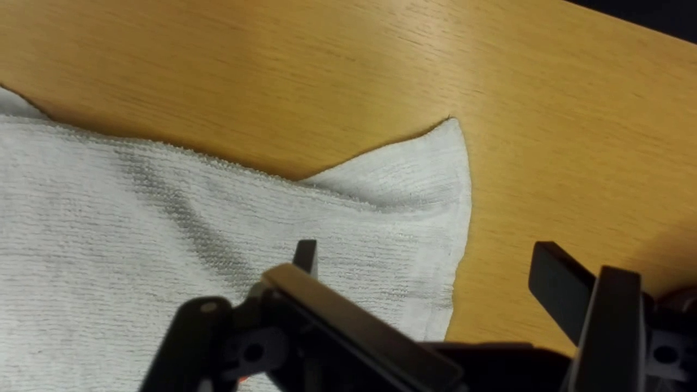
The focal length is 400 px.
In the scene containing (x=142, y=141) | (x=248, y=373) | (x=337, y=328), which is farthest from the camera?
(x=142, y=141)

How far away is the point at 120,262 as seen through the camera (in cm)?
32.3

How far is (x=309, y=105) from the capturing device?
0.982 ft

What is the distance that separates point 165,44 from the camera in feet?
0.916

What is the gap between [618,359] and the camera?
0.082 metres

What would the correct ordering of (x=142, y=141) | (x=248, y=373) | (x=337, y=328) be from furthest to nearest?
(x=142, y=141)
(x=248, y=373)
(x=337, y=328)

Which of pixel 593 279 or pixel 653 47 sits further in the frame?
pixel 653 47

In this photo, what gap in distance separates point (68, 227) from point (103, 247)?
29 millimetres

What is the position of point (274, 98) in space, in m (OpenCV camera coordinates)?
(-0.056, -0.074, 0.296)

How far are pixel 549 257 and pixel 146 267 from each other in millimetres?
301

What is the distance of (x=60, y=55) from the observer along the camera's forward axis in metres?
0.277

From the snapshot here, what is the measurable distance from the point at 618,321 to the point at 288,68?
0.835 ft

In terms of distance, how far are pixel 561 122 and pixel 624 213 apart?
10.5 centimetres

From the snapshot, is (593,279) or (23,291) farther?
(23,291)

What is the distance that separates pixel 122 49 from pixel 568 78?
327 mm

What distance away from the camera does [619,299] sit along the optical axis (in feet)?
0.366

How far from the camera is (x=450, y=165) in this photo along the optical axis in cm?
31.9

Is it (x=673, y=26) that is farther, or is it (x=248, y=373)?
(x=673, y=26)

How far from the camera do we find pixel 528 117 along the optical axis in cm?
31.3

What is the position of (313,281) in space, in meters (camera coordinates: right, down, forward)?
(-0.010, 0.024, 0.115)

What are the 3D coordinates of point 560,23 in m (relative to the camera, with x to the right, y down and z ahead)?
(0.155, -0.128, 0.293)

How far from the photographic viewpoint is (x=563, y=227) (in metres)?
0.345
